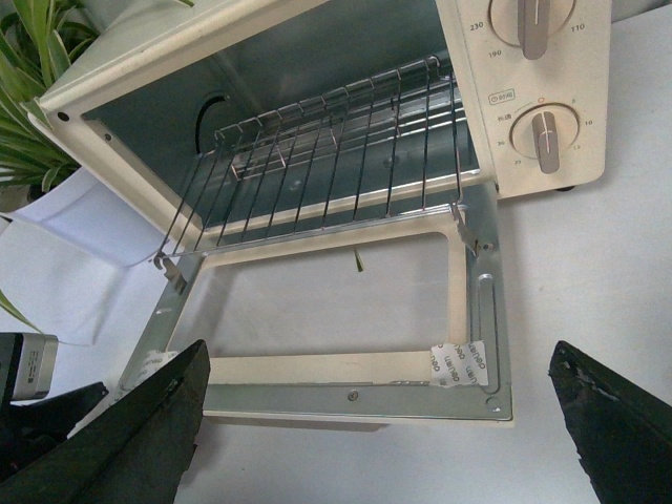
**Give the depth of the spot at (655, 344) relative to the camera.**
about 22.2 cm

**Which sits further from the lens, the spot at (161, 328) or the spot at (604, 131)?**
the spot at (161, 328)

**Quick one: the spot at (123, 378) nearer the lens than the spot at (25, 177)? Yes or no?**
yes

**What is the distance between the camera and the spot at (46, 205)?**
about 38.7 cm

**Depth to the spot at (401, 350), please.**
about 27.9 cm

**How far from the spot at (25, 177) is the spot at (604, 131)?**
about 50.1 cm

**Compute the norm of the vector from the spot at (123, 378) to the spot at (401, 350).**
about 21.2 cm

